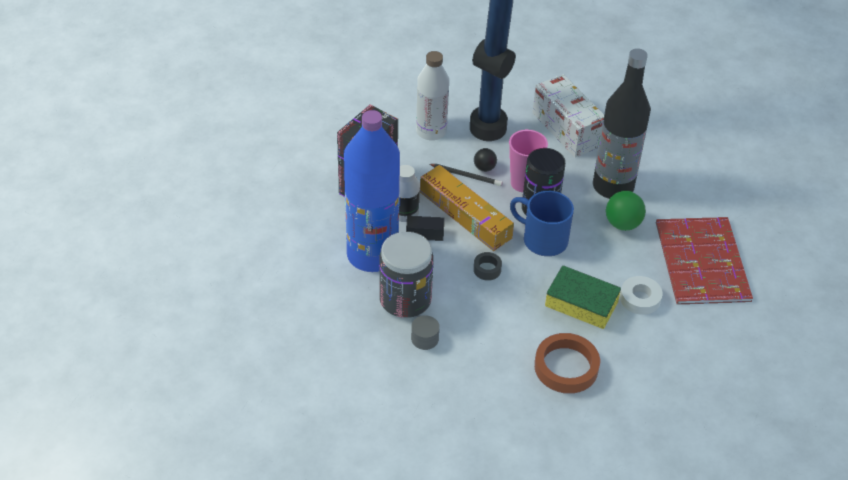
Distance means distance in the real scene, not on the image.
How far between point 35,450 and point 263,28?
1.036 meters

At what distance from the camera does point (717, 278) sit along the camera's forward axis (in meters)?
2.183

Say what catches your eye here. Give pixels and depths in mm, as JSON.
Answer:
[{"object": "jar", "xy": [406, 274], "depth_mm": 2039}, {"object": "bottle", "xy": [371, 192], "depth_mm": 2043}]

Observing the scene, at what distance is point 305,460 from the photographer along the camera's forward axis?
1.931m

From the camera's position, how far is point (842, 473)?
1.941m

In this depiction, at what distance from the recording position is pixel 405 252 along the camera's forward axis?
2049mm

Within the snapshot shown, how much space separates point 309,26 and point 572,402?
3.353 feet

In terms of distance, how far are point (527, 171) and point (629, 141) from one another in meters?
0.181

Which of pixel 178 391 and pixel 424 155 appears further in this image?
pixel 424 155

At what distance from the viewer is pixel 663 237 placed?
7.359ft

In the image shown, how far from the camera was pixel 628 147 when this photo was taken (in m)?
2.220

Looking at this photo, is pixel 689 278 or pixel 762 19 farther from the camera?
pixel 762 19

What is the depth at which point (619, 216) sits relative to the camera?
2.220 m

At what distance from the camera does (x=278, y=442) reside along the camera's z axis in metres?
1.951

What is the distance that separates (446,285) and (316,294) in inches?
8.53

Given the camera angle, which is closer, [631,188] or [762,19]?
[631,188]

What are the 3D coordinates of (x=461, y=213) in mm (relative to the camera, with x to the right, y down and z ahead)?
(65, -46, 2239)

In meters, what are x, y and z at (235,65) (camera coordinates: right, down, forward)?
(-0.367, -0.340, 2.533)
